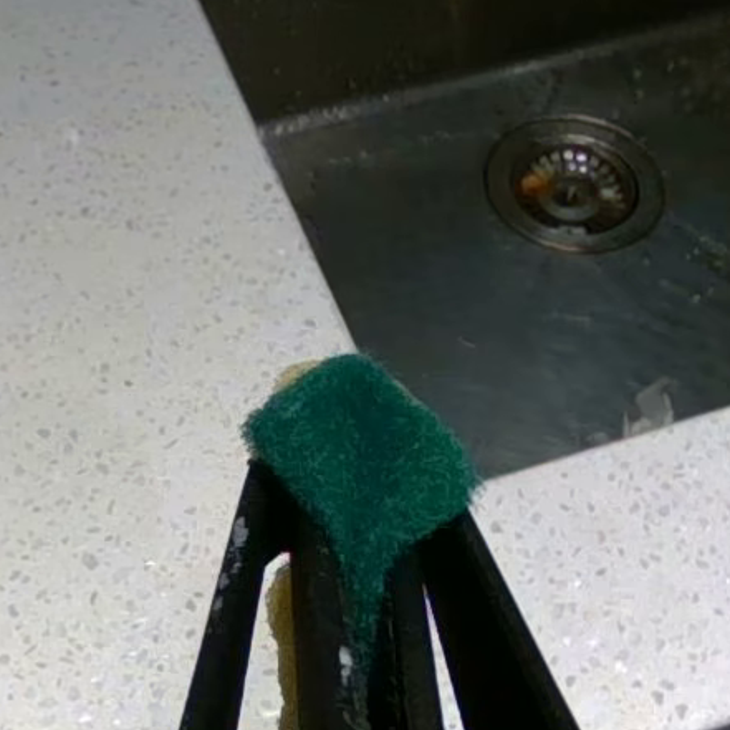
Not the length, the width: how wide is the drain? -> 11.6 centimetres
